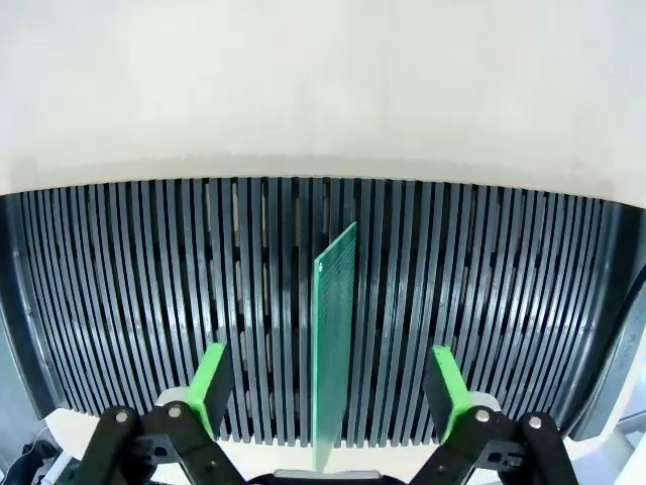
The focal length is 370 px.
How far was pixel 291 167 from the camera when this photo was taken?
0.200 meters

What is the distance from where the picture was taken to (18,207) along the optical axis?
7.18 inches

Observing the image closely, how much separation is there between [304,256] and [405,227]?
5.6cm

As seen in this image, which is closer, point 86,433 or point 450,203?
point 450,203

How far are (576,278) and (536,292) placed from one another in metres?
0.033

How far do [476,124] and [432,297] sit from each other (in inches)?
4.13

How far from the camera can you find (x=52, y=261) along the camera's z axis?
0.193 metres

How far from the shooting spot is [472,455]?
0.077m

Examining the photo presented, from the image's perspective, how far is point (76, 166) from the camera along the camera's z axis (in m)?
0.199

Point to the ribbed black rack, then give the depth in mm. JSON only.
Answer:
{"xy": [151, 282], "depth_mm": 195}

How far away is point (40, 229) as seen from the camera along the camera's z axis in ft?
0.624

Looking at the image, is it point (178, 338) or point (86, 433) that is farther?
point (86, 433)

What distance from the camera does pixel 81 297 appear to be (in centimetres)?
20.1

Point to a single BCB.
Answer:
(333,333)

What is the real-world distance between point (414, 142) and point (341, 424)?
7.20 inches

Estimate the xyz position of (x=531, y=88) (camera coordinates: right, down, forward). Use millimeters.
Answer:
(130, -102, 183)

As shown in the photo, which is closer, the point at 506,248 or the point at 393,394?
the point at 506,248

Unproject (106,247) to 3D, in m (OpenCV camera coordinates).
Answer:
(-0.130, -0.003, 0.190)

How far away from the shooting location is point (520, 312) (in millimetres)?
198
